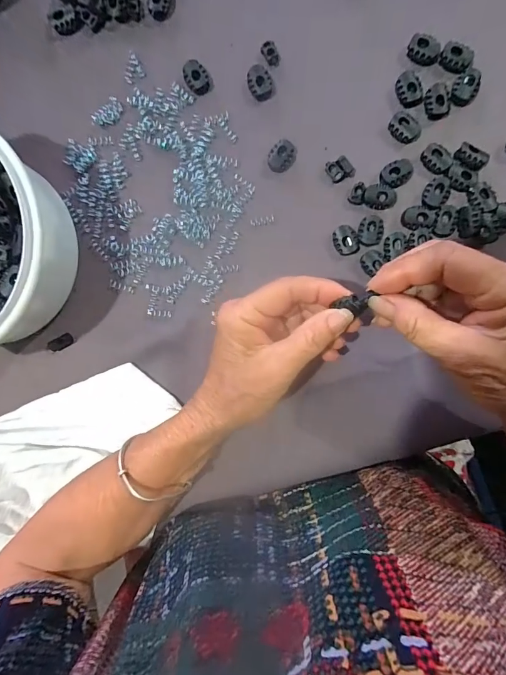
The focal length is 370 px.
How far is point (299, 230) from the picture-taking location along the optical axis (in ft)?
0.931

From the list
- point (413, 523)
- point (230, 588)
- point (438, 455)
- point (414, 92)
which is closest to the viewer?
point (230, 588)

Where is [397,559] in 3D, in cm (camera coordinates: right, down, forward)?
(8.2, 12.6, 20.7)

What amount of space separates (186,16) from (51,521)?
1.275 ft

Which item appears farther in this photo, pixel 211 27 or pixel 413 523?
pixel 211 27

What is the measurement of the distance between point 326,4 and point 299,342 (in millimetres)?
252

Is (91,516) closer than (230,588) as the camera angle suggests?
No

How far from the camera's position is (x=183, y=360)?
29.6 centimetres

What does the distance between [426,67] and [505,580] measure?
13.75 inches

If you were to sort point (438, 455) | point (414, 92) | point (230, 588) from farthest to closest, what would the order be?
1. point (438, 455)
2. point (414, 92)
3. point (230, 588)

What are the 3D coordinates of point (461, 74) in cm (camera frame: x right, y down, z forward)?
(14.9, -18.7, 26.1)

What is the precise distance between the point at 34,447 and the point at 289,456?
0.210m

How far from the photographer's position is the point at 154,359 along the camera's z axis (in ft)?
0.980

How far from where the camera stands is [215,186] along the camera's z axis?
28.3 cm

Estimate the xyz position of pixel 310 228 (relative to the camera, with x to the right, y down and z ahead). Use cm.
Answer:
(4.5, -8.4, 28.2)

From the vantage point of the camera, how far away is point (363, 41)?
0.269 metres

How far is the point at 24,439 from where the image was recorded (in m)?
0.296

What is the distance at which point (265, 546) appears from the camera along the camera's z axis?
243 mm

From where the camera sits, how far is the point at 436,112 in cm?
26.5

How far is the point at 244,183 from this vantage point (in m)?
0.282

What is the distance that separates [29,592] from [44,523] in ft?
0.135

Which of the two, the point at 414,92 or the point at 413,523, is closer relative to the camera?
the point at 413,523

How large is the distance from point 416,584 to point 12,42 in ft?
1.525
